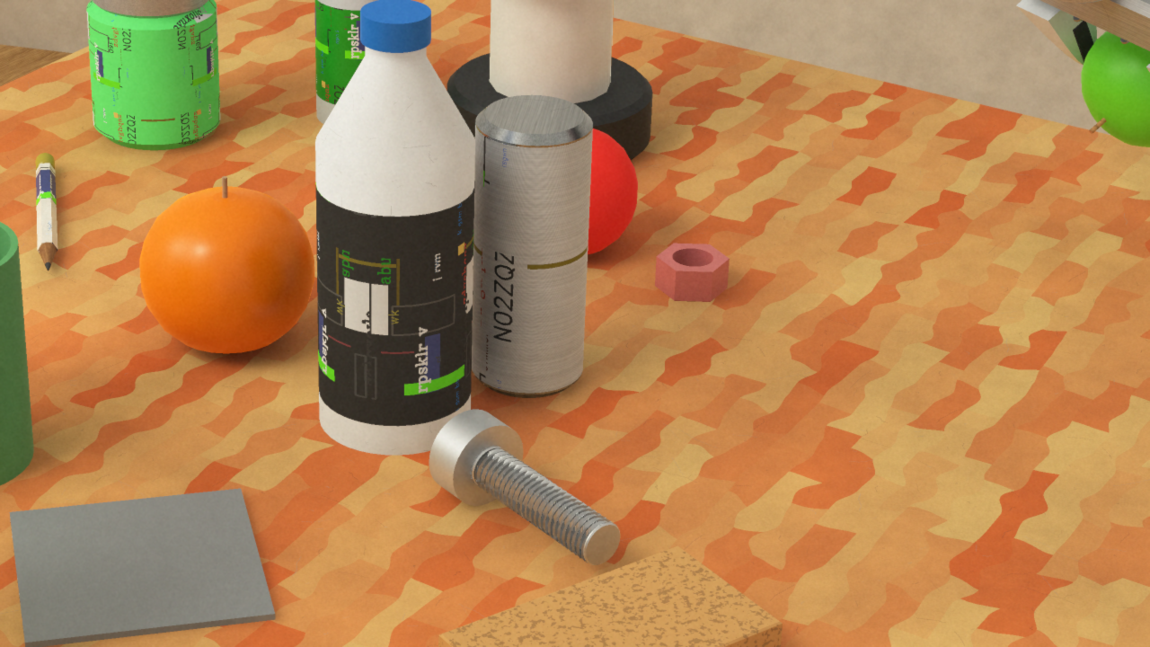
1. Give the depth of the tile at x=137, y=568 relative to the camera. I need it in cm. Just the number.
103.4
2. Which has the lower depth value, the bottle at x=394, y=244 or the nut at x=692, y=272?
bottle
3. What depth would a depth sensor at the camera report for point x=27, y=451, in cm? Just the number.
110.5
